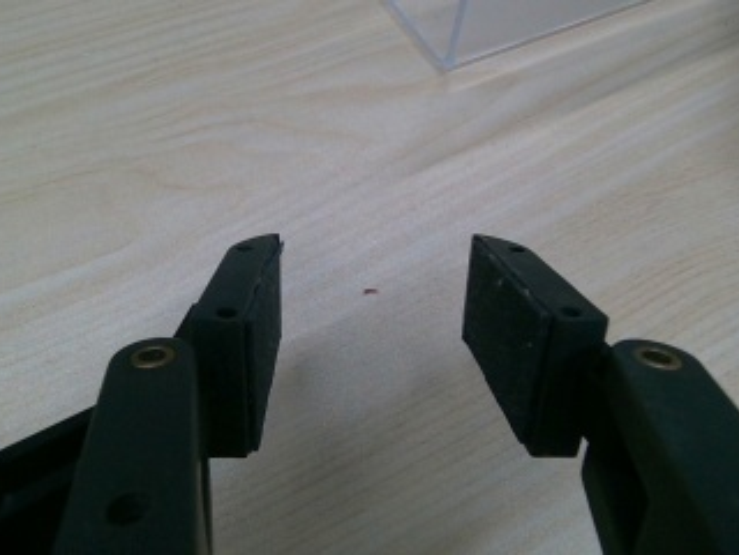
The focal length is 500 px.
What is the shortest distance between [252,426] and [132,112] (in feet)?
0.395

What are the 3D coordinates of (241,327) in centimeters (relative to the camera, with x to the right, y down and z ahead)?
(-1.9, 0.7, 7.2)

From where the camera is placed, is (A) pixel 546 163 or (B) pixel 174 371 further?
(A) pixel 546 163

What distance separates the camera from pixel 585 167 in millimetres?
156

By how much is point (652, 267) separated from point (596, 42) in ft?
0.293

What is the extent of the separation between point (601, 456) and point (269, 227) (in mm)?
98

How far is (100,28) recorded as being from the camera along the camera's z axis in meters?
0.168

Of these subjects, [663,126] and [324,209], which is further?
[663,126]

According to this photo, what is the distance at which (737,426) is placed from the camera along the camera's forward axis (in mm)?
61

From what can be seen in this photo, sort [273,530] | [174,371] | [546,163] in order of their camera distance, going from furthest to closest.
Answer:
[546,163]
[273,530]
[174,371]

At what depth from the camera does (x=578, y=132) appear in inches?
6.38

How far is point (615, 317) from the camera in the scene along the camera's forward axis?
135mm

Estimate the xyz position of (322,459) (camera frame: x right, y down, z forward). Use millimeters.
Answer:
(-11, 41, 113)

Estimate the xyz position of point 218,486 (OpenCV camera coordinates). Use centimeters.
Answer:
(-3.4, 4.6, 10.9)

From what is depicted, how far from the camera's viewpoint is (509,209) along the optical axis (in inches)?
5.80

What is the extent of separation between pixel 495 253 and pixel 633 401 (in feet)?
0.129

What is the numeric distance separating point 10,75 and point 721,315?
0.225 m

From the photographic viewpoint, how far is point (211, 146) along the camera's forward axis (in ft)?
0.490

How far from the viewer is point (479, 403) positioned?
122mm

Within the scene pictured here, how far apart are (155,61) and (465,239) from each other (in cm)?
11.8

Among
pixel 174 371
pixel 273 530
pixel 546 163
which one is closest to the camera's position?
pixel 174 371

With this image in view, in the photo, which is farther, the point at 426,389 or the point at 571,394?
the point at 426,389

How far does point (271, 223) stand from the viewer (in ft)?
0.458
